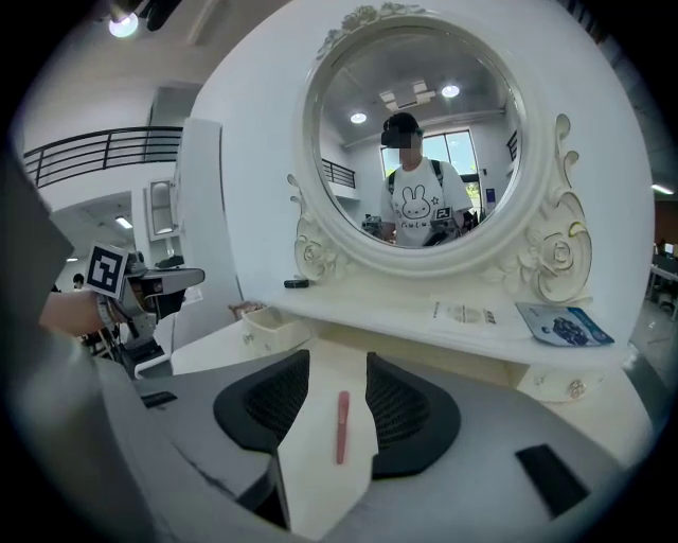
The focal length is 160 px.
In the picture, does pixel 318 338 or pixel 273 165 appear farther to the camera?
pixel 273 165

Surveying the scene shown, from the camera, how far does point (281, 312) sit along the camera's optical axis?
40.1 cm

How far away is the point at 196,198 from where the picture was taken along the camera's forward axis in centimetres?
70.6

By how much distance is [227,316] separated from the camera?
887 mm

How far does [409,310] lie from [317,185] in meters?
0.345

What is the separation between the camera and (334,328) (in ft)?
1.262

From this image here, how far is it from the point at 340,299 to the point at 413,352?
0.185 m

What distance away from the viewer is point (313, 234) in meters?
0.410

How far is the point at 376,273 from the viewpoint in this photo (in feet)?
1.086

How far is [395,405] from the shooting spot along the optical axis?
0.063m

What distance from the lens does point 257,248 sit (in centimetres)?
68.8

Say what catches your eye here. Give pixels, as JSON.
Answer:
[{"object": "small open drawer", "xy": [268, 327]}, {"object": "pencil", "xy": [343, 426]}]

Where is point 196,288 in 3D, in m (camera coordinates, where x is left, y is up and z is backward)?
(0.857, -0.105, -0.768)

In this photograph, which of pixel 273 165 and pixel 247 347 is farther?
pixel 273 165

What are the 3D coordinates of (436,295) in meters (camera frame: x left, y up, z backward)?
(-0.180, -0.044, -0.267)

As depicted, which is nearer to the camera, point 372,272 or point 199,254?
point 372,272

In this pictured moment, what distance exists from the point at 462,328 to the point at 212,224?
3.874 ft

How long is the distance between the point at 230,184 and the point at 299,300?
0.845 meters
